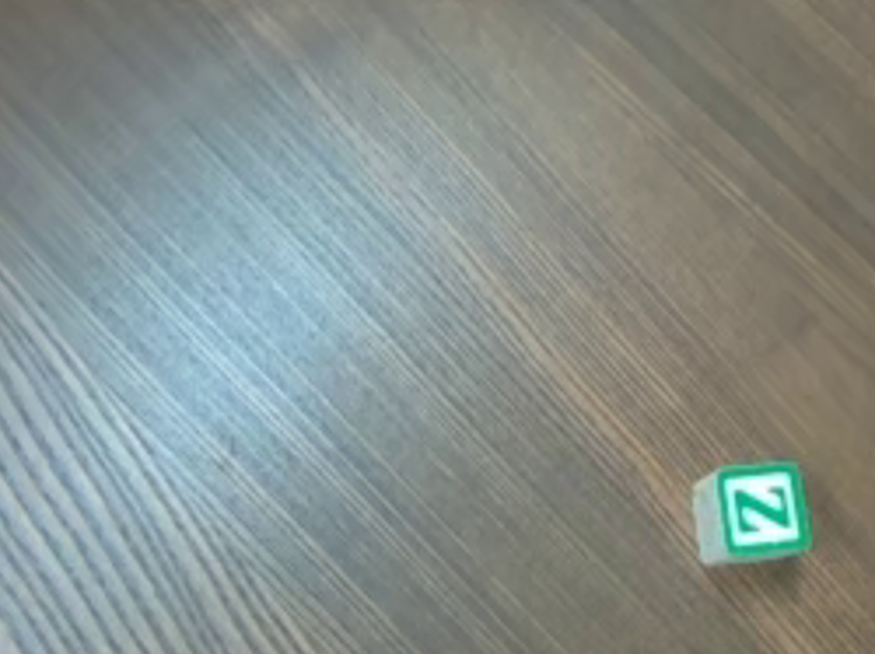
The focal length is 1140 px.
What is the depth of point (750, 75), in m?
0.461
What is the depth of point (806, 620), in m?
0.406
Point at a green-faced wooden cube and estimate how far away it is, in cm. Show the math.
Location: (754, 515)
Opposite edges: (694, 520), (805, 504)
Apparent span = √((805 - 694)² + (520 - 504)²) = 112 px
Real span ≈ 3.8 cm
Distance = focal length · real span / apparent span = 1140 · 3.8 / 112 = 38.7 cm
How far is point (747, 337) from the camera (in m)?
0.431
